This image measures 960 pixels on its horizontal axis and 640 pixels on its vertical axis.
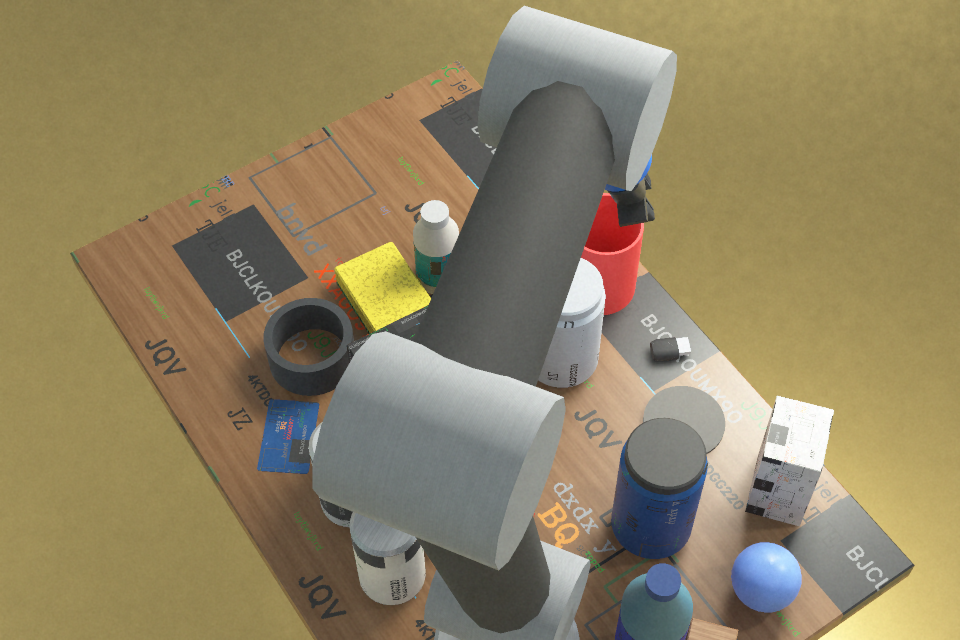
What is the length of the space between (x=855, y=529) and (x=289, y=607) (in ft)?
3.91

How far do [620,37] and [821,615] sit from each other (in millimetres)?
666

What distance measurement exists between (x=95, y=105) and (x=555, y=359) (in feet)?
5.92

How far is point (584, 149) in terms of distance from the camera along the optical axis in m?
0.97

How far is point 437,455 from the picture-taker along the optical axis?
2.604 feet

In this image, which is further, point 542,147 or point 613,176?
point 613,176

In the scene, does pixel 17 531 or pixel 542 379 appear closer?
pixel 542 379

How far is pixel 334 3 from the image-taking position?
3172mm

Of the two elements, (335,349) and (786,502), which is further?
(335,349)

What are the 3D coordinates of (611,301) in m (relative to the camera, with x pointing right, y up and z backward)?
(0.144, 0.020, -1.597)

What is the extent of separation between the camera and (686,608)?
1275 millimetres

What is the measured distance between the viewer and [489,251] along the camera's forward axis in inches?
35.37

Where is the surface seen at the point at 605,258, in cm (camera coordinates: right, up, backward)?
(13.1, 6.4, -152.7)

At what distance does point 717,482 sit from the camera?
1502mm

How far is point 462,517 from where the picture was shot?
795 millimetres

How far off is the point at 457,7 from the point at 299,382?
178.9 centimetres

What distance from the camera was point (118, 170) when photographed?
291.9 cm
